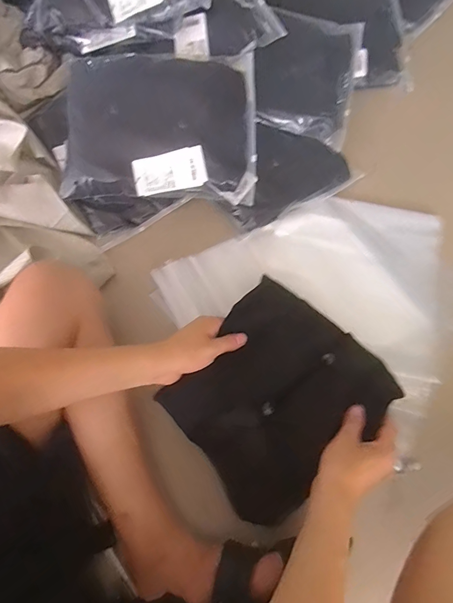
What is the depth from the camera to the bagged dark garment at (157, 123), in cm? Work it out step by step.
Opposite edges: (68, 129), (255, 129)
Physical size parallel to the image plane ≈ 36.0 cm
Size in the image = 255 − 68 = 187 px
Focal length ≈ 370 px
Distance = focal length × physical size / size in the image = 370 × 36.0 / 187 = 71.2 cm
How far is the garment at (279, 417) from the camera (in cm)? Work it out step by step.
Opposite edges: (381, 360), (233, 509)
Physical size parallel to the image plane ≈ 30.3 cm
Size in the image = √((381 − 233)² + (509 − 360)²) = 210 px
Distance = focal length × physical size / size in the image = 370 × 30.3 / 210 = 53.4 cm
